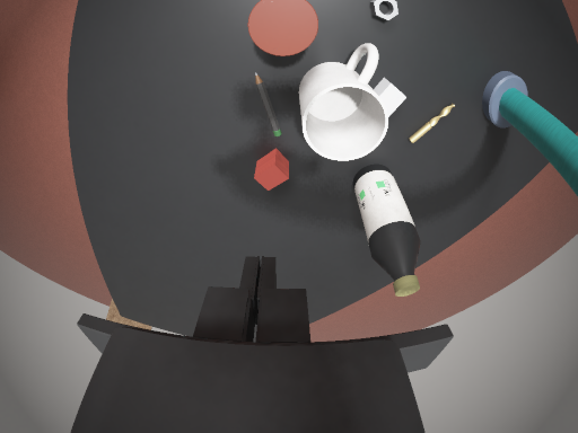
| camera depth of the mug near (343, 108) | 271 mm |
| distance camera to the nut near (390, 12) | 173 mm |
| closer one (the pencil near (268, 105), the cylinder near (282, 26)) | The cylinder |
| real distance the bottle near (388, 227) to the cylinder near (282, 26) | 234 mm |
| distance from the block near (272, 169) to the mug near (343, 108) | 119 mm |
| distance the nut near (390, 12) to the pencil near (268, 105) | 181 mm |
